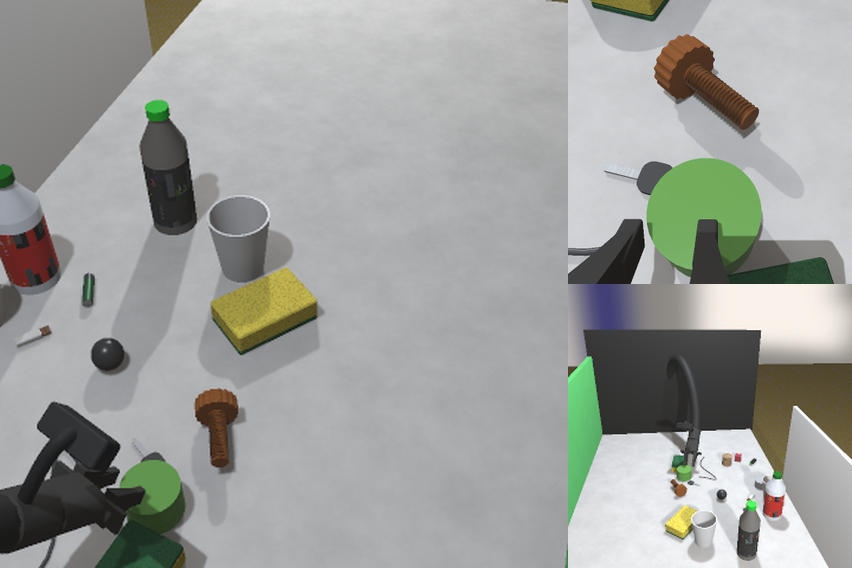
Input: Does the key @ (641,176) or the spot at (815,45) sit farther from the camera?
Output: The spot at (815,45)
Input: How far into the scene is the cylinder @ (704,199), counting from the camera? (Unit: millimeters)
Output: 167 millimeters
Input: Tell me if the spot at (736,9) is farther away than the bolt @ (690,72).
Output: Yep
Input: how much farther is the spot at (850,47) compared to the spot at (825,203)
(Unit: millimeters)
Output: 74 millimeters
